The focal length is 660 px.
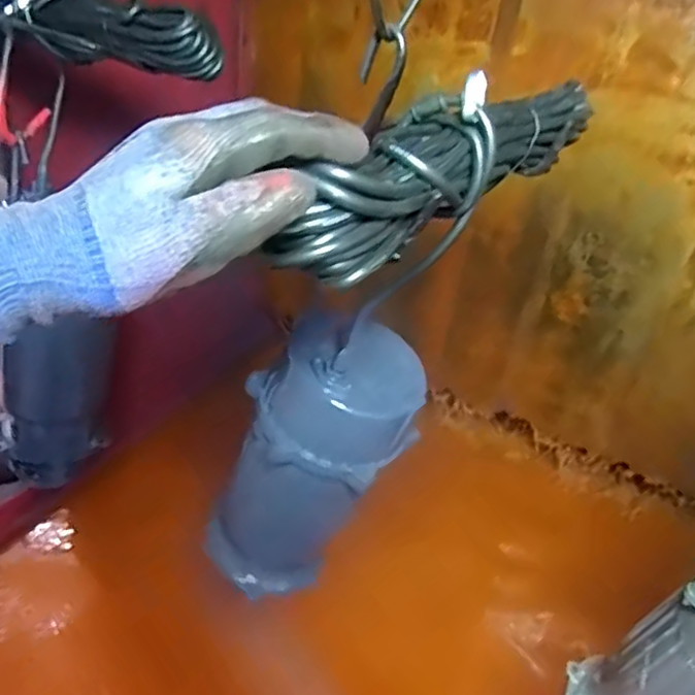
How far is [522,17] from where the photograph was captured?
1112 mm

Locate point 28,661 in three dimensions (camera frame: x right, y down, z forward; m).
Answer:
(-0.567, 0.558, 1.178)

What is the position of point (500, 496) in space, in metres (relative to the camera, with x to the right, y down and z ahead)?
(0.404, 0.393, 1.749)

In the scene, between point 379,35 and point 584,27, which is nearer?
point 379,35

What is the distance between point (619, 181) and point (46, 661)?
1317mm

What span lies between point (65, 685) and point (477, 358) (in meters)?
1.018

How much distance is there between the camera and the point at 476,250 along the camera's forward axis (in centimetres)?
133.4

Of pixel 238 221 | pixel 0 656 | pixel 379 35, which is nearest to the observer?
pixel 238 221

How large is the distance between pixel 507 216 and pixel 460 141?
34.88 inches

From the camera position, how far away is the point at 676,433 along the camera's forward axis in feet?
4.549

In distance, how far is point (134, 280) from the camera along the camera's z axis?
0.278 m

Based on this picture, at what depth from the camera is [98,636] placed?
3.953 ft

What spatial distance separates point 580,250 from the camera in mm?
1242

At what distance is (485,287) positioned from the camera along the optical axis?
1383 mm

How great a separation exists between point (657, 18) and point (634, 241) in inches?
14.20

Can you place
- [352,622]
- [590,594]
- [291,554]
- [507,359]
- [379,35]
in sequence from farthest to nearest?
[352,622] > [590,594] > [507,359] > [291,554] > [379,35]

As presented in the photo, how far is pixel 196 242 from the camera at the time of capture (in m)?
0.279

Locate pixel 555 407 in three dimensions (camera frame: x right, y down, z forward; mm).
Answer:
(445, 129, 1418)

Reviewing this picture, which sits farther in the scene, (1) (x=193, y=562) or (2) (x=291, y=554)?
(1) (x=193, y=562)

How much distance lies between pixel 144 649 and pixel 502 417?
1.050 meters

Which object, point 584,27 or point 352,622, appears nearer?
point 584,27

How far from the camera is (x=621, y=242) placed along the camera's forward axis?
1.197 m

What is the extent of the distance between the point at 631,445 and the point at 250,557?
1039 millimetres
